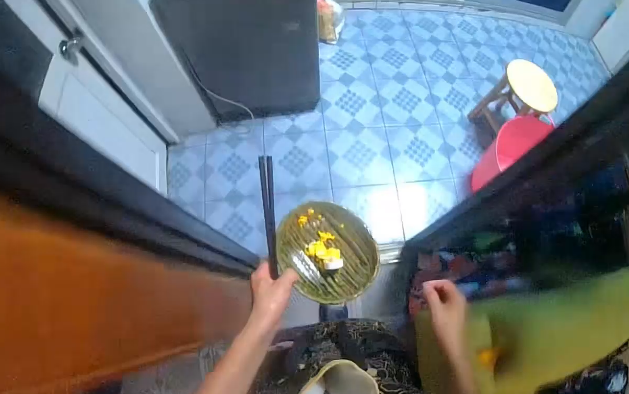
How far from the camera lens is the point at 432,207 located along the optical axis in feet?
4.798

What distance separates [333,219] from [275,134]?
1105 mm

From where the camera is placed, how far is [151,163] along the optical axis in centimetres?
141.8

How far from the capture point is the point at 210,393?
371mm

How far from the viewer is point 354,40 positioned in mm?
1686

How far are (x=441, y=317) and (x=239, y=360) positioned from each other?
309 mm

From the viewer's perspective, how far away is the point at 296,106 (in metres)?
1.572

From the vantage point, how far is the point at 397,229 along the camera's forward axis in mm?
1421

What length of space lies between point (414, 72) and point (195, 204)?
4.416ft

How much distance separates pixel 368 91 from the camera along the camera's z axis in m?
1.590

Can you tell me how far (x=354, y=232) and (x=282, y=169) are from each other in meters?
1.049

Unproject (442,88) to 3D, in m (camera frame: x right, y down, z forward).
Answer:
(0.702, -0.596, 1.598)

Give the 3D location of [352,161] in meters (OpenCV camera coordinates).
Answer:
(0.179, -0.169, 1.517)

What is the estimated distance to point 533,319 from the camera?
130.3cm

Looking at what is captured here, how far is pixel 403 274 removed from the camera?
1.326 meters

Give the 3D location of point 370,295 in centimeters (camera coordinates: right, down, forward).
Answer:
(24.5, 42.8, 135.2)
